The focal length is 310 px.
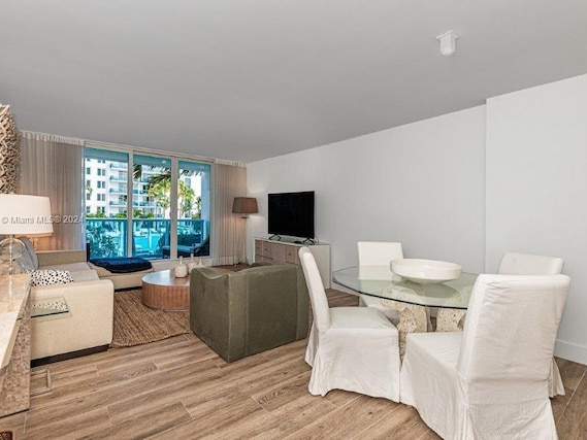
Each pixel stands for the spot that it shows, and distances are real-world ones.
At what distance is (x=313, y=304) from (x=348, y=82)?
76.2 inches

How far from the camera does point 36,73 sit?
252 centimetres

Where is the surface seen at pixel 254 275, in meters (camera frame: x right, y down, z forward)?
(-0.32, 0.45, 2.44)

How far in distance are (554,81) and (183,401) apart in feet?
12.7

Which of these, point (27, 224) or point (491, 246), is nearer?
point (27, 224)

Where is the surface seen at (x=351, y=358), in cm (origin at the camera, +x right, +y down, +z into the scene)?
(38, 91, 205)

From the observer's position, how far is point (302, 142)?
16.4 ft

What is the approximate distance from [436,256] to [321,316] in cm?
223

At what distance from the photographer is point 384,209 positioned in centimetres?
427

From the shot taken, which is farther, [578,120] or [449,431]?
[578,120]

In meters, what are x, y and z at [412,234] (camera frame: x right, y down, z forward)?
(1.49, 0.18, 3.95)

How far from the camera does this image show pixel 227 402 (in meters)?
1.92

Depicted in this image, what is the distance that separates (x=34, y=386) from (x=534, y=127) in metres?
4.47

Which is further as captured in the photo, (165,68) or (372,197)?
(372,197)

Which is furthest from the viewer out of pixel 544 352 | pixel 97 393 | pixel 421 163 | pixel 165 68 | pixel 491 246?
pixel 421 163

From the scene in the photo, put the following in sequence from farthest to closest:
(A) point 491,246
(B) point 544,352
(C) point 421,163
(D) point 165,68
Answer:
(C) point 421,163 > (A) point 491,246 > (D) point 165,68 > (B) point 544,352

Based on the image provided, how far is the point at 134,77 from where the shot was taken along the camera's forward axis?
2.60 meters

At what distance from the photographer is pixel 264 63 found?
2386 millimetres

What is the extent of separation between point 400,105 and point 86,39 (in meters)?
2.86

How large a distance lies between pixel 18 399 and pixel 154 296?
1798mm

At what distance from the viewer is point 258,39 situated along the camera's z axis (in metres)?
2.07

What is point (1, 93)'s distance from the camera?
2924 millimetres

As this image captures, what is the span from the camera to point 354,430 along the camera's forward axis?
171 cm
